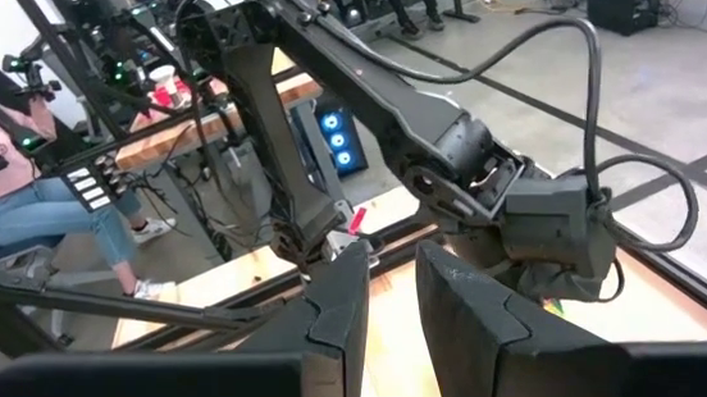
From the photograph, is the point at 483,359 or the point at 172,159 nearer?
the point at 483,359

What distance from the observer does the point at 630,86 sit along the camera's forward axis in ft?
7.746

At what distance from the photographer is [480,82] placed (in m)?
3.018

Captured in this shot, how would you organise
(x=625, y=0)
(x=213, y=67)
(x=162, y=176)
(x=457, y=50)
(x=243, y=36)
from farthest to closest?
1. (x=457, y=50)
2. (x=625, y=0)
3. (x=162, y=176)
4. (x=213, y=67)
5. (x=243, y=36)

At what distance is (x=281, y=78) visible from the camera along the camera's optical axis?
1.574m

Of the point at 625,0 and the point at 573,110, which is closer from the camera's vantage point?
the point at 573,110

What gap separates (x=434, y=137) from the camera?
0.306m

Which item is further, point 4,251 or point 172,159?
point 4,251

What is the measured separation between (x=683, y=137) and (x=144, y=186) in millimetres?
2363

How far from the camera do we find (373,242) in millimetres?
637

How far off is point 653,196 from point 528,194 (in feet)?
5.746

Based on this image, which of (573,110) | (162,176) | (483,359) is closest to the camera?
(483,359)

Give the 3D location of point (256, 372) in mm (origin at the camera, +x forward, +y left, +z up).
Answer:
(35, 8, -14)

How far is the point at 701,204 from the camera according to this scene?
5.121ft

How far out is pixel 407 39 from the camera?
14.300ft

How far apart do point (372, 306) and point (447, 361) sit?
50.2 centimetres

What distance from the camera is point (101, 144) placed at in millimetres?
1577

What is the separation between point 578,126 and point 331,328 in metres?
2.505

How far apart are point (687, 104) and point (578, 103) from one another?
20.07 inches

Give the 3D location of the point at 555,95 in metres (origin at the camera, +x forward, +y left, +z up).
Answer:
(2.536, -1.247, 0.638)

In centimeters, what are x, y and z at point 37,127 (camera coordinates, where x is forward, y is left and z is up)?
(147.4, 111.9, 25.2)

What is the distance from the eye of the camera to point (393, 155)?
1.073ft

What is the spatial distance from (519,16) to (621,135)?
2.317 meters
